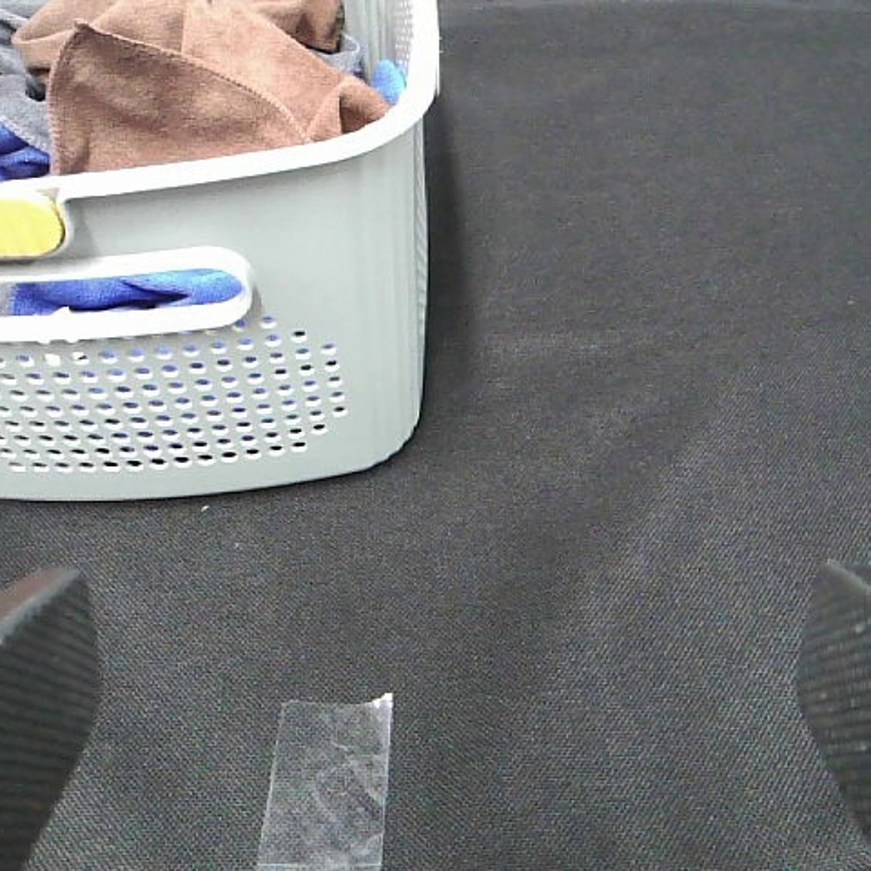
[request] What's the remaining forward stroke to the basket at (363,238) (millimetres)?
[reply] 216
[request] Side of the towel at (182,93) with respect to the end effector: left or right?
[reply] left
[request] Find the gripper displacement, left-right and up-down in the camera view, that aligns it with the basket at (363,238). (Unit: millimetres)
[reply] 28 left; 12 up
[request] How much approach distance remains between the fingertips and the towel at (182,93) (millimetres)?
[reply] 368
